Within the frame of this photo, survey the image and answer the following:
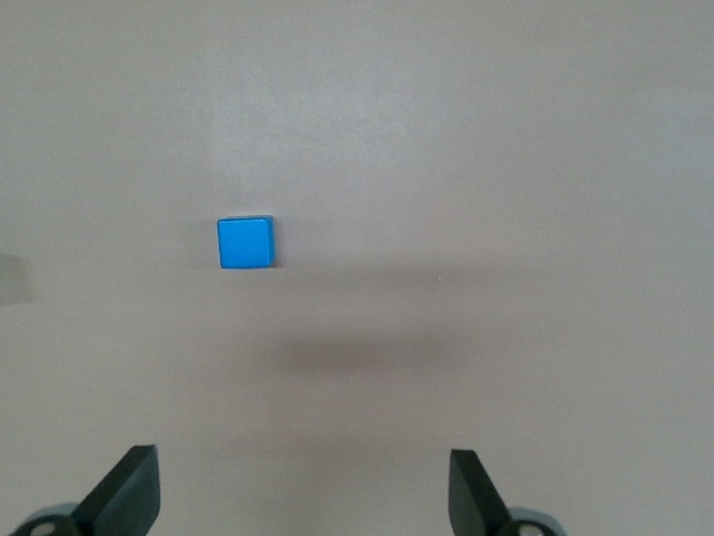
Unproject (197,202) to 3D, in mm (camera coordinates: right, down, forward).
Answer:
(-171, -70, 528)

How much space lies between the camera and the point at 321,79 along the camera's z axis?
0.512m

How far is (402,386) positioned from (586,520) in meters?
0.293

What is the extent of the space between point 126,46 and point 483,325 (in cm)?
48.1

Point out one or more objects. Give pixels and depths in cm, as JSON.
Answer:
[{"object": "blue cube", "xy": [247, 243], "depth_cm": 49.1}]

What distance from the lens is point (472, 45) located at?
20.19 inches

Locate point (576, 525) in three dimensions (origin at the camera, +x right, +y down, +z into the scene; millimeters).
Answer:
(272, 320, 611)

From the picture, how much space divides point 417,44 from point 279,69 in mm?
143

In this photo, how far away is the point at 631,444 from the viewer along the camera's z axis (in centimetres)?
59.6

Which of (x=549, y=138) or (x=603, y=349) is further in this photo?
(x=603, y=349)

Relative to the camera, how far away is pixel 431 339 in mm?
564

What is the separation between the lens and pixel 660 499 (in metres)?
0.610

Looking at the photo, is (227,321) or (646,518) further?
(646,518)

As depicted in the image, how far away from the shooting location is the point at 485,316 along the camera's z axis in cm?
56.2

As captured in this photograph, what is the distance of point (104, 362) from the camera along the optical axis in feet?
1.815

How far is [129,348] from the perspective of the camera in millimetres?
552

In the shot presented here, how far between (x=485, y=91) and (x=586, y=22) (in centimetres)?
12.1
